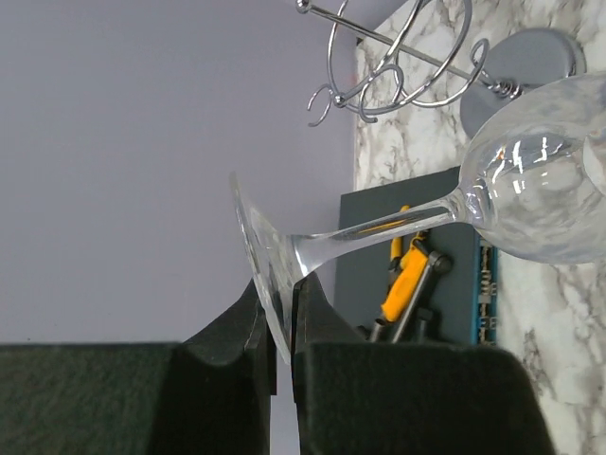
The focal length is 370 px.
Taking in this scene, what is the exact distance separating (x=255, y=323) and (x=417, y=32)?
67.9 centimetres

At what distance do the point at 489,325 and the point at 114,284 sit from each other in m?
0.494

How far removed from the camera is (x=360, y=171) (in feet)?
2.381

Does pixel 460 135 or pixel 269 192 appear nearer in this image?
pixel 460 135

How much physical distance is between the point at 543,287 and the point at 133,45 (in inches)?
25.48

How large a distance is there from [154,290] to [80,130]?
0.248m

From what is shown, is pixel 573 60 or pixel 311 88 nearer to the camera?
pixel 573 60

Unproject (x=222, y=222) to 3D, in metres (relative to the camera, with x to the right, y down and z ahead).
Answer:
(-0.137, -0.016, 0.606)

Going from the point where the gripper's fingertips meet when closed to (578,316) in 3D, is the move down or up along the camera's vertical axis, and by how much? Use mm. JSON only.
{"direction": "down", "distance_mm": 66}

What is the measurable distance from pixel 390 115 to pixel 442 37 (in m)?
0.144

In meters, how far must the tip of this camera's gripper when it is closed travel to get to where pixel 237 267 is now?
0.477

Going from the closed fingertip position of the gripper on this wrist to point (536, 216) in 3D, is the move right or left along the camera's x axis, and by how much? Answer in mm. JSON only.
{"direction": "right", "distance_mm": 81}

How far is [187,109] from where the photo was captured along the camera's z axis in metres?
0.595

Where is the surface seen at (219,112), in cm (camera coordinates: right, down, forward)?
(-14.6, -20.1, 62.2)

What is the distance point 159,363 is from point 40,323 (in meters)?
0.558

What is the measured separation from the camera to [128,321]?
523 millimetres

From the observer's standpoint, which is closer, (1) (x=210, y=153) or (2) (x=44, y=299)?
(2) (x=44, y=299)

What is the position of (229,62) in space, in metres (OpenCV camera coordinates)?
(-0.133, -0.295, 0.640)

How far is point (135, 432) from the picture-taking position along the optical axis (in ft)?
0.095

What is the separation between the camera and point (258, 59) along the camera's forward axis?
66.9 centimetres

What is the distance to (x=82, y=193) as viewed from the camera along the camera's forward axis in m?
0.509

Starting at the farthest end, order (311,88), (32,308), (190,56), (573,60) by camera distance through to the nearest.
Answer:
(311,88), (190,56), (32,308), (573,60)

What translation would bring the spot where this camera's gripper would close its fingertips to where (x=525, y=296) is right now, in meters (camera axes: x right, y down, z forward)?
(0.257, 0.054, 0.271)

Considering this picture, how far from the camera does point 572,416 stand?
0.366 m

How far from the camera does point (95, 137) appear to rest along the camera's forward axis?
52.2 cm

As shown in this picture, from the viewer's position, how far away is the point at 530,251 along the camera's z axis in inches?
5.02

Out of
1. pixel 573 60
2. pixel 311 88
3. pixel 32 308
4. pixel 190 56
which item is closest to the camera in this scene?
pixel 573 60
